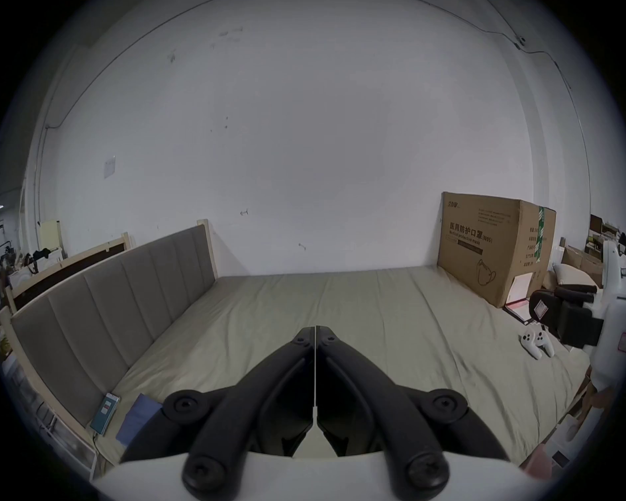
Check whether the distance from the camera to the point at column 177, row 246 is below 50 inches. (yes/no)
Yes

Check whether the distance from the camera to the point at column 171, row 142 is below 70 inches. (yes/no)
Yes

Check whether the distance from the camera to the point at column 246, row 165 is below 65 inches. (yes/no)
Yes

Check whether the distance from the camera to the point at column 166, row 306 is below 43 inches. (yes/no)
Yes

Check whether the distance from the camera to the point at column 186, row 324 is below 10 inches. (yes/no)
No

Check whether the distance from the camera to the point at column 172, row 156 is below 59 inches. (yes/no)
Yes

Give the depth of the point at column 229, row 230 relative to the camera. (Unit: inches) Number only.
42.8

